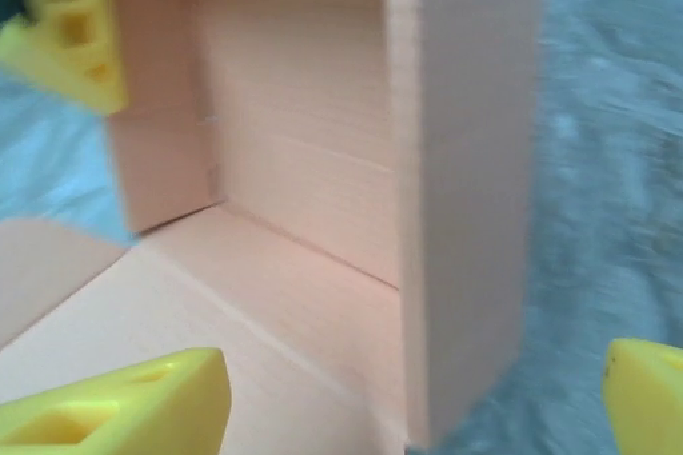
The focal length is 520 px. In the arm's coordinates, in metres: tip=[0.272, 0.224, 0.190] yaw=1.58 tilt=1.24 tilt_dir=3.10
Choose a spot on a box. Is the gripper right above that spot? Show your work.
Box: pixel (462, 158)
Going straight down, the gripper lands at: (398, 425)
Gap right in the picture ≈ 0.005 m
Gap up in the picture ≈ 0.027 m
Picture right, in the arm's axes = (cos(yaw), sin(yaw)) = (cos(1.58), sin(1.58)) = (-0.009, 1.000)
Picture up, in the arm's axes = (-sin(yaw), cos(yaw)) = (-1.000, -0.009)
Move = gap right × picture right + gap up × picture up = 0.005 × (-0.009, 1.000) + 0.027 × (-1.000, -0.009) = (-0.027, 0.005) m
Target = tip + move = (0.272, 0.224) + (-0.027, 0.005) = (0.245, 0.229) m
Distance to move = √((-0.027)² + 0.005²) = 0.027 m
Lined up (within 0.02 m)? 0.027 ≥ 0.02, so no
